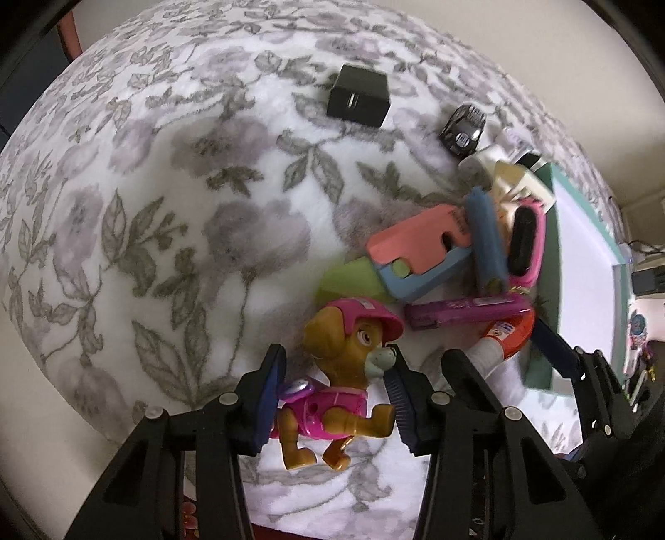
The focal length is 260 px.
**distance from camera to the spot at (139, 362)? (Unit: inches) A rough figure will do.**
Depth: 4in.

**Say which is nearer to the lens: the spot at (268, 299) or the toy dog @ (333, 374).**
The toy dog @ (333, 374) sits closer.

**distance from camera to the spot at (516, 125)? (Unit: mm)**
Estimated at 215mm.

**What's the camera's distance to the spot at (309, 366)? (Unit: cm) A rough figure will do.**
That's 13cm.

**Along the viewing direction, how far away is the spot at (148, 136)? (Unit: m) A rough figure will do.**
I'd say 0.13m.

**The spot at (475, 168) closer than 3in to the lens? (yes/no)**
No.

